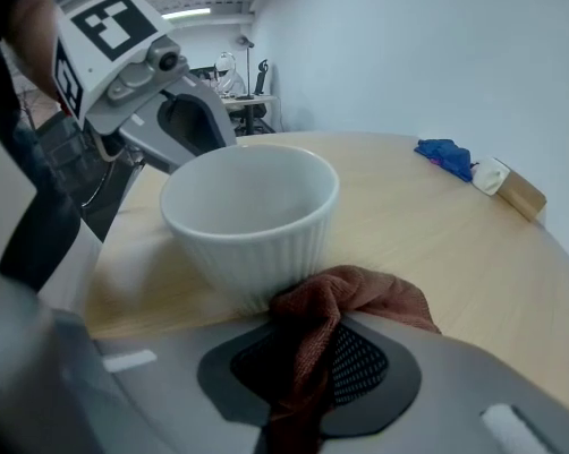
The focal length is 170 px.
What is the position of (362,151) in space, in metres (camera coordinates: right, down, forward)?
(0.192, -0.194, 0.381)

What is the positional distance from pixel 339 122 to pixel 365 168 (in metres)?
1.098

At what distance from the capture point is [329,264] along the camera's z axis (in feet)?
0.541

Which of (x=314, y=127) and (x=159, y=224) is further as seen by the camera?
(x=314, y=127)

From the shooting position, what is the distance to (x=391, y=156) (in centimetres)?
36.9

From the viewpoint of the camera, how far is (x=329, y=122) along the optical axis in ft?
4.112

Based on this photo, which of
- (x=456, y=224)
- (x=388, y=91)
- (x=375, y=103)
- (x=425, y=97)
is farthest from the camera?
(x=375, y=103)

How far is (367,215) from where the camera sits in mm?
212

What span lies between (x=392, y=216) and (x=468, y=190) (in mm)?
307

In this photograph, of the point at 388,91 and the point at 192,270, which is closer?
the point at 192,270

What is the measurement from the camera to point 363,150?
38.8 cm

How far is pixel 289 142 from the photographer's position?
40.4 centimetres

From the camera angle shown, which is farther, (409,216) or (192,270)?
(409,216)

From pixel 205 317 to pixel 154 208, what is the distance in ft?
0.598

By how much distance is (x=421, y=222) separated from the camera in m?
0.199

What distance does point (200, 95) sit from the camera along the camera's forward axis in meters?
0.132

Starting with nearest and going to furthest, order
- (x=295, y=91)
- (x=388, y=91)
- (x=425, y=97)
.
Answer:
(x=425, y=97) < (x=388, y=91) < (x=295, y=91)

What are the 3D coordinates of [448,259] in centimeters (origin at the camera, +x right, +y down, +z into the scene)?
(19.9, 4.3, 15.2)

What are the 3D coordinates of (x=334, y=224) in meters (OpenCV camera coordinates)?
(0.061, -0.003, 0.202)

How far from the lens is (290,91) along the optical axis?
5.643 ft

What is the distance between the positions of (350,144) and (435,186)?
244 mm

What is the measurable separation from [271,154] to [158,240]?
0.165m
